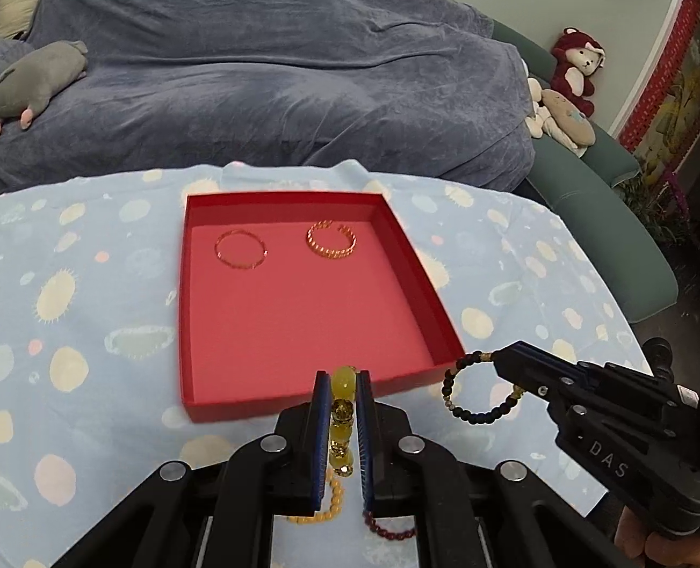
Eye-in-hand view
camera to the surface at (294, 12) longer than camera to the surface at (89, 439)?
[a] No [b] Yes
[b] Yes
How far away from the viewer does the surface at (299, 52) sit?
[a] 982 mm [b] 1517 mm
[a] 982 mm
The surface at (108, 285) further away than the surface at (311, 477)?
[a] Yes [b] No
[a] Yes
